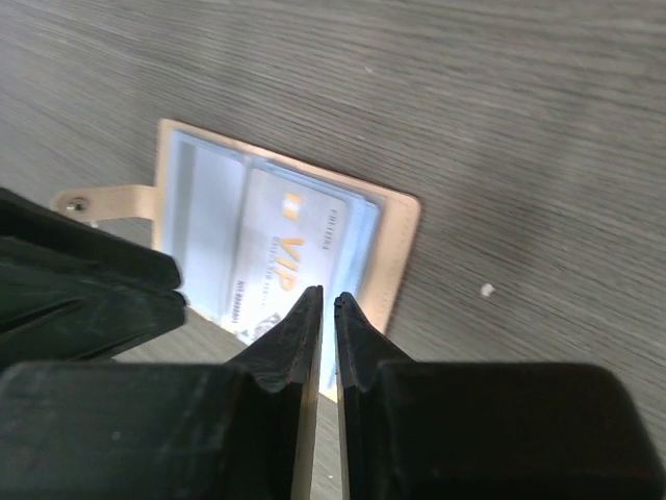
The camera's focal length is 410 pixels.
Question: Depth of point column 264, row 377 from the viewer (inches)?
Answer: 2.7

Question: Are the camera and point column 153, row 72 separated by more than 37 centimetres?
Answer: No.

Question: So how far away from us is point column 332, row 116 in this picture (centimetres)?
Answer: 17.1

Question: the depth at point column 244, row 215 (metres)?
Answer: 0.198

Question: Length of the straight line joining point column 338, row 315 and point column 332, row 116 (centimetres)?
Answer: 9.3

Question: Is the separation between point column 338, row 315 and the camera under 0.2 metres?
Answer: Yes.

